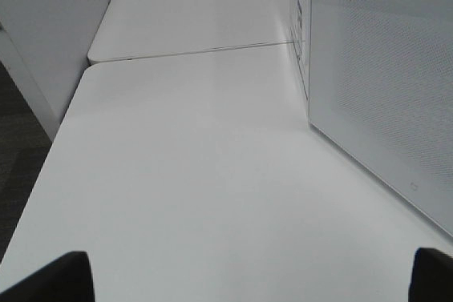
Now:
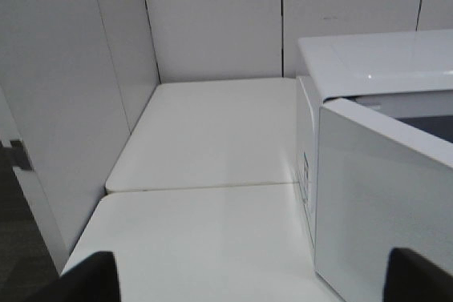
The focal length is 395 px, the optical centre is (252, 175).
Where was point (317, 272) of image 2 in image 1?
[311, 124]
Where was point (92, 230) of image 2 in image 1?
[80, 99]
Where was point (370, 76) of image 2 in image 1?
out of view
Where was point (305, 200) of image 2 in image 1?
[299, 56]
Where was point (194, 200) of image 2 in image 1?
[182, 66]
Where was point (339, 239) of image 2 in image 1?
[333, 82]
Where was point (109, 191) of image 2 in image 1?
[92, 62]
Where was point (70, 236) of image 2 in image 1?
[58, 106]
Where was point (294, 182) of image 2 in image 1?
[288, 41]
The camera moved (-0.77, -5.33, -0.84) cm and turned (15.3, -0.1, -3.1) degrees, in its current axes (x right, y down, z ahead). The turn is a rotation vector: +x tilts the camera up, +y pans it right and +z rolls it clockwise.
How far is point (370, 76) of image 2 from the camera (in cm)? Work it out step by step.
In image 1: out of view, so can't triangulate
Estimated depth ≈ 47.3 cm
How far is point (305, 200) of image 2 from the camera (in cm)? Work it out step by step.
In image 1: (299, 56)
Lens distortion: small
With the camera's turn undone = (299, 56) rotated by (-15.3, 0.1, 3.1) degrees = (301, 167)
Shift in y = 167 − 200 = -33 px
Pixels from centre = 167 − 175 = -8 px
Depth = (focal length × move down − pixels from centre × move ahead) / shift = (395 × (-5.33) − (-8) × (-0.84)) / (-33) = (-2105.35 − 6.72) / (-33) = -2112.07 / (-33) = 64.0 cm
